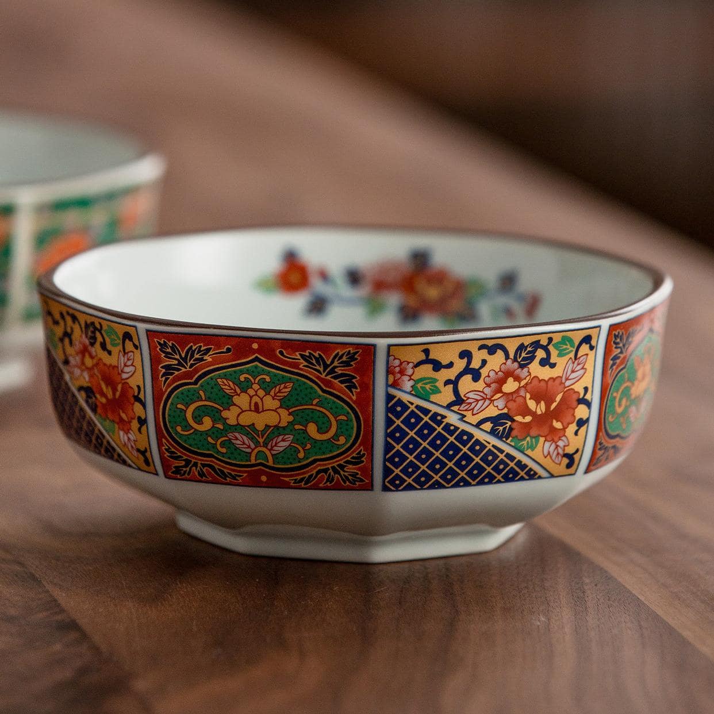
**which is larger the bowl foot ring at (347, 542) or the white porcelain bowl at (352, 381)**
the white porcelain bowl

